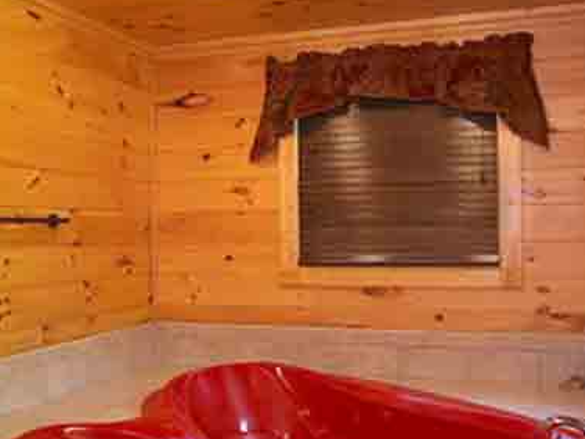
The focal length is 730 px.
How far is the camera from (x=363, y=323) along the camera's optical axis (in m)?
3.34

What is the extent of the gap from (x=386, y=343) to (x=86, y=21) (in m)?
1.91

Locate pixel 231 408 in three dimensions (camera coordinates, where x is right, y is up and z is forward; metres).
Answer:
(-0.24, -0.75, 2.85)

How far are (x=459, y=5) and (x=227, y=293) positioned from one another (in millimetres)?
1667

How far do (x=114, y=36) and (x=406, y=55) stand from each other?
4.34 feet

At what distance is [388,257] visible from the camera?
331 cm

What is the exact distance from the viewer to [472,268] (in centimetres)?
319

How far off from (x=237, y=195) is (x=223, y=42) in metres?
0.73

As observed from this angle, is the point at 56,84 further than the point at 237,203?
No

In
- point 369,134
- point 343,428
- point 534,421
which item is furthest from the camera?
point 369,134

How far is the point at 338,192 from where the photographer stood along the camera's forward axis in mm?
3378

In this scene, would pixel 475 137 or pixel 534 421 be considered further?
pixel 475 137

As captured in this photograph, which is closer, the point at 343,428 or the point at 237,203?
the point at 343,428

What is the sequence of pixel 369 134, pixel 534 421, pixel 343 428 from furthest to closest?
pixel 369 134 > pixel 343 428 > pixel 534 421

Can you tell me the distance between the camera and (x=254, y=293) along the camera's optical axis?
350cm

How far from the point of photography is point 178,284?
3.61 meters

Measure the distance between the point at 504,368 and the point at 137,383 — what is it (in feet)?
5.17

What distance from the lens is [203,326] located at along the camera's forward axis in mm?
3527

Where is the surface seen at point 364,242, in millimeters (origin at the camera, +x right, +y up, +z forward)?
(330, -105, 3340)

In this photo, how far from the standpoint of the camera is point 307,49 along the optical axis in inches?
135

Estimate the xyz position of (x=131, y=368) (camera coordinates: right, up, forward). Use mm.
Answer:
(-749, -692, 3357)

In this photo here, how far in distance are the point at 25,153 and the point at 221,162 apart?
1038 mm

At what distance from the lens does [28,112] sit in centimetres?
277
